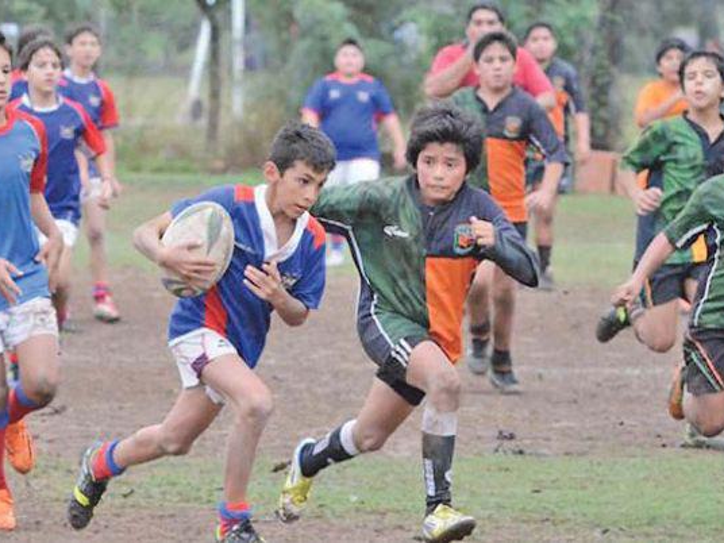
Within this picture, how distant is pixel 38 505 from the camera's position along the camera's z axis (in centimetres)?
1656

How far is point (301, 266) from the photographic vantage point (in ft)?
47.9

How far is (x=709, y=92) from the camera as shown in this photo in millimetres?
20045

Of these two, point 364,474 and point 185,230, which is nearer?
point 185,230

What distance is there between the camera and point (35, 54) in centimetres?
2399

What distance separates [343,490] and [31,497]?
143 cm

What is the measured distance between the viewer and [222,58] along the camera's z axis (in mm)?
56868

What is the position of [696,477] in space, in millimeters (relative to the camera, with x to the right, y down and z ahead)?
(1557, 959, 17938)

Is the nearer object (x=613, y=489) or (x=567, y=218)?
(x=613, y=489)

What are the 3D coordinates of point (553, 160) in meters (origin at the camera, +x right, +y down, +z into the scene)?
(1.12, -0.65, 22.51)

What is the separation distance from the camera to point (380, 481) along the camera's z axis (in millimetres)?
17781

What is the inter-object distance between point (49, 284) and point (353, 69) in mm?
19279

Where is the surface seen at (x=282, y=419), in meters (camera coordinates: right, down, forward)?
(-0.43, 0.81, 21.08)

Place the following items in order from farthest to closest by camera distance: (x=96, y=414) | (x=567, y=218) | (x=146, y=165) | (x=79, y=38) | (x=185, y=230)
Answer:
1. (x=146, y=165)
2. (x=567, y=218)
3. (x=79, y=38)
4. (x=96, y=414)
5. (x=185, y=230)

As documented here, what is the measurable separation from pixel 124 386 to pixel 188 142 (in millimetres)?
32771

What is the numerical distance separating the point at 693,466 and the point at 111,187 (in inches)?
249

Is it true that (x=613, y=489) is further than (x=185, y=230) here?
Yes

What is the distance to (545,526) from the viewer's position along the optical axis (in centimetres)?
1575

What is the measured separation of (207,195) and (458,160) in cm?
112

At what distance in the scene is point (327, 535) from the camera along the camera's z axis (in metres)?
15.5

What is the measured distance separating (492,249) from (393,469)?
12.6 ft

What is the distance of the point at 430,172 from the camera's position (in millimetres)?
15045

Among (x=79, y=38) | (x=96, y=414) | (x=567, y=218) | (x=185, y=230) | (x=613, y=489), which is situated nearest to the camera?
(x=185, y=230)
